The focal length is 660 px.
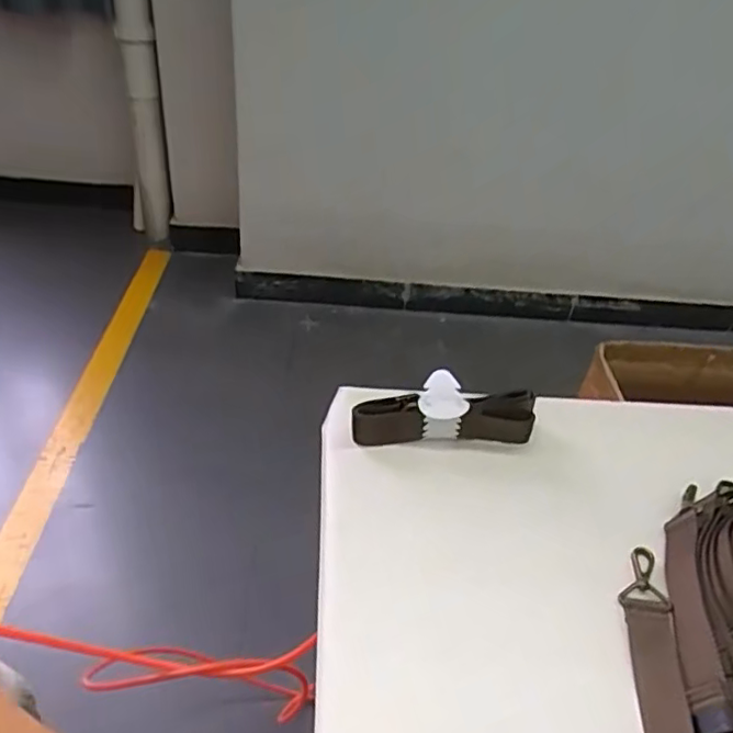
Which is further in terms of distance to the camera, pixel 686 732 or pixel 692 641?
pixel 692 641

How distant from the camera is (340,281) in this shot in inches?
89.77

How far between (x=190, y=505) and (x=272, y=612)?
1.304 ft

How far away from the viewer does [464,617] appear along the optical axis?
0.537 m

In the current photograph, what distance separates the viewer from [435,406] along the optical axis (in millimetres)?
670

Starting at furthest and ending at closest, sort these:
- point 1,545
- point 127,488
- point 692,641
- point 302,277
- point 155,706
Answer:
point 302,277, point 127,488, point 1,545, point 155,706, point 692,641

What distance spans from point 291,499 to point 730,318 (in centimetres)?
166.4

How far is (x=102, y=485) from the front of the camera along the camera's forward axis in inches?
73.47

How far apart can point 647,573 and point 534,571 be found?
3.94 inches

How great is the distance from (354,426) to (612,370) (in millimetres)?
595

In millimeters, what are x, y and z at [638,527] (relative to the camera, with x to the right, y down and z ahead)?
(255, 151, 622)

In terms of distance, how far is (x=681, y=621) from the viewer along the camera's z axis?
53.8 centimetres

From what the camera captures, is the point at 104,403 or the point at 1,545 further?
the point at 104,403

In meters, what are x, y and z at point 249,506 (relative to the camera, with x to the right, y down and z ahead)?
(-0.351, 0.421, 1.997)

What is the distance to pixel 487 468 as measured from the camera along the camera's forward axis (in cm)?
67.0

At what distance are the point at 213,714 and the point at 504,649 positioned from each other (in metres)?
0.986

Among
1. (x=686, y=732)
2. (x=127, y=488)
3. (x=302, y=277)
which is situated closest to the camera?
(x=686, y=732)

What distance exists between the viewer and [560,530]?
61.2cm

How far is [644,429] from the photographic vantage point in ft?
2.367

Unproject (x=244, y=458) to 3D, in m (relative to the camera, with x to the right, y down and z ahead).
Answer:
(-0.387, 0.290, 2.098)

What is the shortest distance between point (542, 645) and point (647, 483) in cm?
22.3

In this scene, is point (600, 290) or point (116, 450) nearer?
point (116, 450)

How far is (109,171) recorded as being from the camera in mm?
2672
